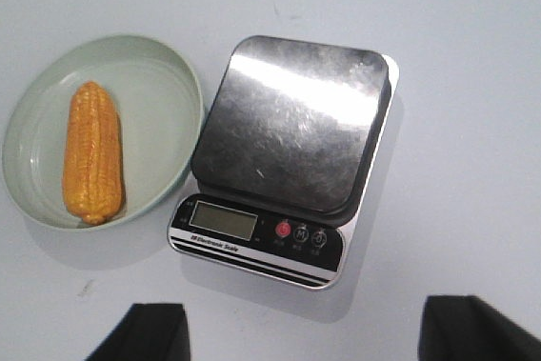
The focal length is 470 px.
The breadth of the scale is about 14 centimeters.
